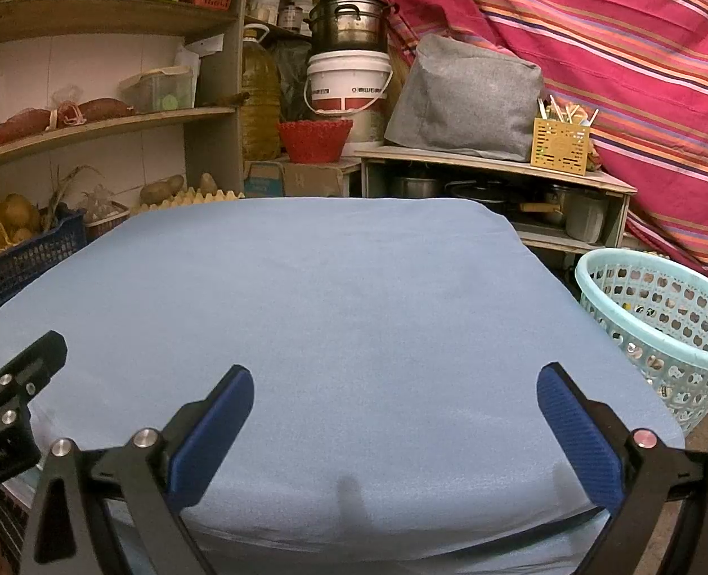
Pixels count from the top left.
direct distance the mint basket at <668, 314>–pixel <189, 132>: 129.6 centimetres
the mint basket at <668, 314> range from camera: 32.7 centimetres
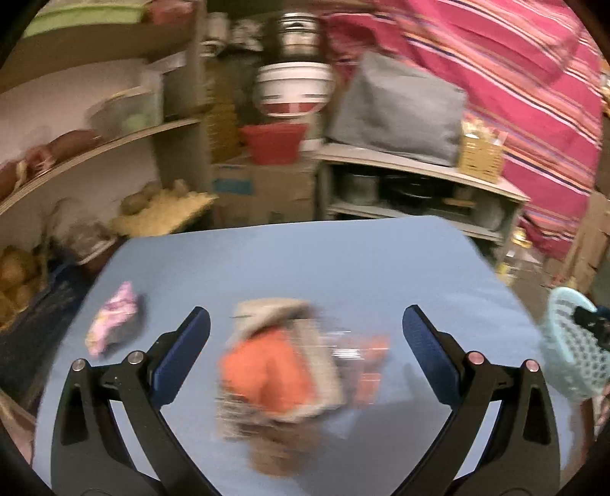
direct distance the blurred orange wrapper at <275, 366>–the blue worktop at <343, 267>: 21.1 centimetres
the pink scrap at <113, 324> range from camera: 19.5 centimetres
